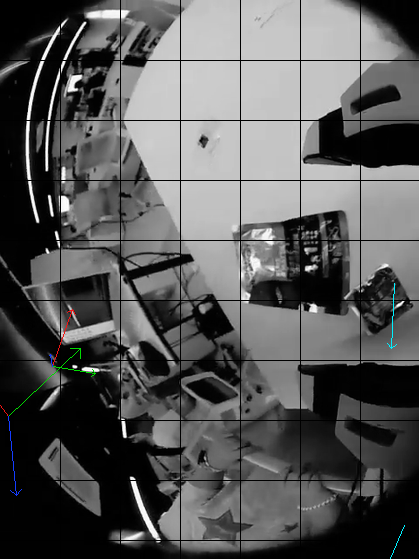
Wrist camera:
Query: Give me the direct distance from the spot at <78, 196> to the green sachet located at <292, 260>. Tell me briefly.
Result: 267.7 cm
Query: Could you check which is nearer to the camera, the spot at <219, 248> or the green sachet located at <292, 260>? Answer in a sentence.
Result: The green sachet located at <292, 260> sits closer.
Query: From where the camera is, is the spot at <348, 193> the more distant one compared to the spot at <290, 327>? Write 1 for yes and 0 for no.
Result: 0
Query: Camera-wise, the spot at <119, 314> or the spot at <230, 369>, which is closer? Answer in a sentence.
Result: That would be the spot at <119, 314>.
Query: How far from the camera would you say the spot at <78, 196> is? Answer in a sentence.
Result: I'd estimate 179.3 cm.
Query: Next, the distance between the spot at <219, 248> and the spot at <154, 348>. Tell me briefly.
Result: Close to 22.7 cm.
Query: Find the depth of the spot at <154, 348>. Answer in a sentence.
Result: The spot at <154, 348> sits about 31.9 cm away.
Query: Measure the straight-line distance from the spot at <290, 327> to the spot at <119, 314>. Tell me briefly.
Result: Close to 40.1 cm.
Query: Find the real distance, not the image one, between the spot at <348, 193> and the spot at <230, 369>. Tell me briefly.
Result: ~165.9 cm
